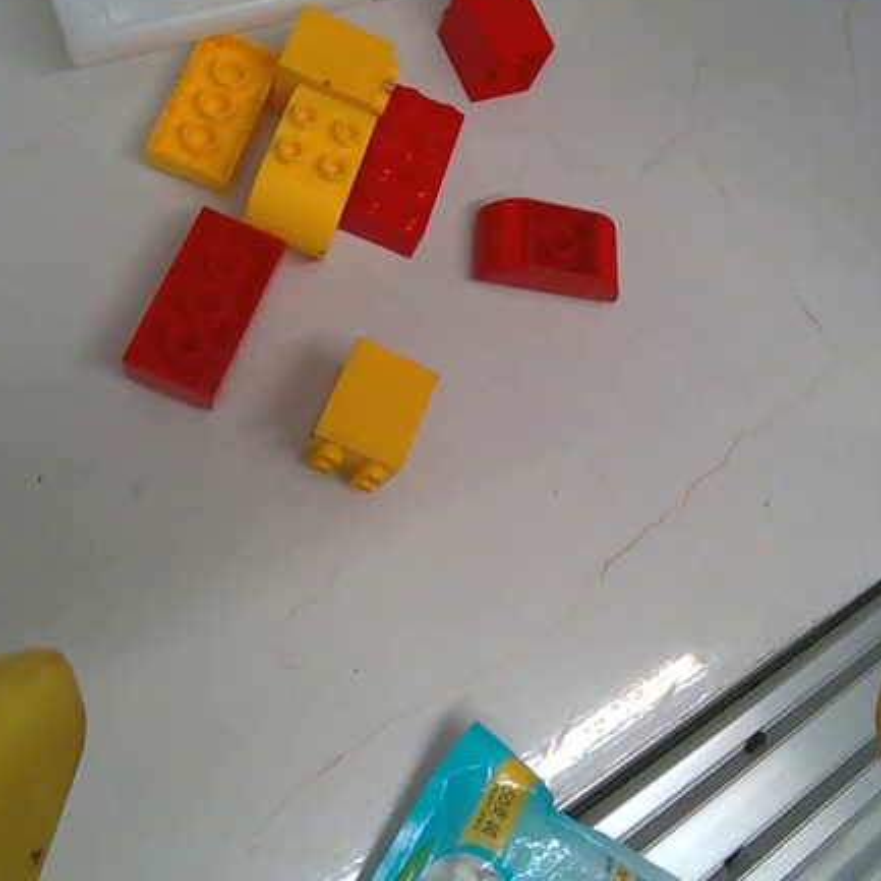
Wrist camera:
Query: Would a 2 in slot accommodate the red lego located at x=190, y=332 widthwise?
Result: yes
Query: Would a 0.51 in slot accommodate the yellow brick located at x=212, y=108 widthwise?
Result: no
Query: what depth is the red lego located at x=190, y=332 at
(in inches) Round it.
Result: 10 in
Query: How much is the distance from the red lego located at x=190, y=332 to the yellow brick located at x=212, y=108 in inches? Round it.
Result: 4 in
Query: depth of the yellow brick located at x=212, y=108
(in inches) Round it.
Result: 12 in
